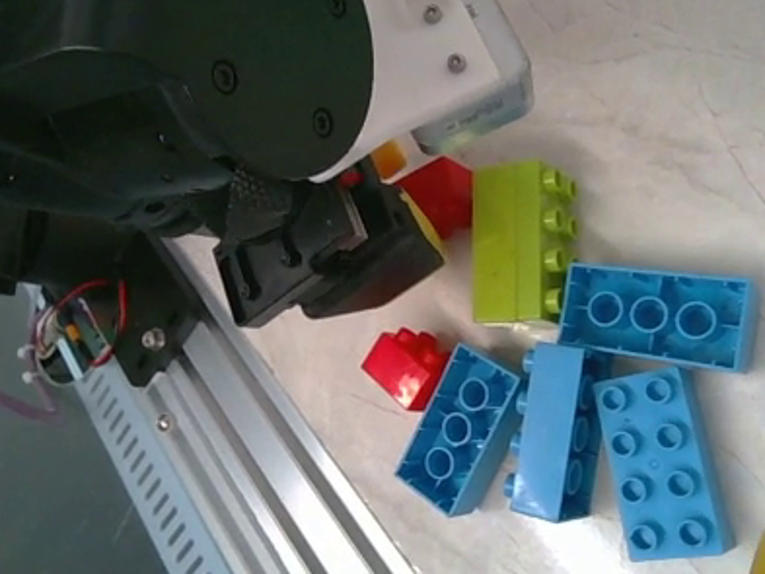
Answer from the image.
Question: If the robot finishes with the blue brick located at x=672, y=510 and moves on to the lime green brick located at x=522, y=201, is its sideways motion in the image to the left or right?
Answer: left

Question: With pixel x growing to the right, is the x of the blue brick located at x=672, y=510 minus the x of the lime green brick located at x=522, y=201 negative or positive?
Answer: positive

